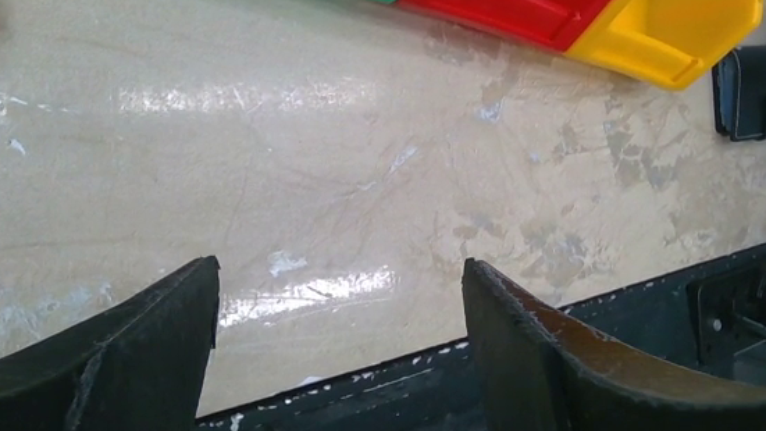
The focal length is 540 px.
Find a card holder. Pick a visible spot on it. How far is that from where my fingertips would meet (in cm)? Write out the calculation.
Where the fingertips would meet: at (338, 270), depth ≈ 14.8 cm
Card holder: at (756, 79), depth ≈ 44.8 cm
Forward = object depth - fingertip depth = 44.8 - 14.8 = 30.0 cm
Right of the fingertips ≈ 33.3 cm
Down from the fingertips ≈ -10.9 cm
Distance = sqrt(forward^2 + right^2 + down^2) = sqrt(30.0^2 + 33.3^2 + (-10.9)^2) = 46.1 cm
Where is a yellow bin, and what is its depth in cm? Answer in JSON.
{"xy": [691, 2], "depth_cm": 38.0}
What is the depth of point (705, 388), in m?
0.064
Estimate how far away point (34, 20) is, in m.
0.233
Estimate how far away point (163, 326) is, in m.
0.106
